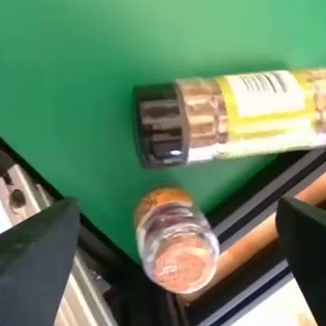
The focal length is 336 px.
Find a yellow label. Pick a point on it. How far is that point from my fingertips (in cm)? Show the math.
Where the fingertips would meet: pixel (185, 211), depth ≈ 10.9 cm
Yellow label: pixel (236, 115), depth ≈ 17.5 cm
Ahead = object depth - fingertip depth = 17.5 - 10.9 = 6.6 cm
Right of the fingertips ≈ 3.3 cm
Down from the fingertips ≈ -3.9 cm
Total distance = √(ahead² + right² + down²) = √(6.6² + 3.3² + (-3.9)²) = 8.3 cm
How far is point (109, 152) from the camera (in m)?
0.207
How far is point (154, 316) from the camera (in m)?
0.196
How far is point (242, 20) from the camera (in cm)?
19.3
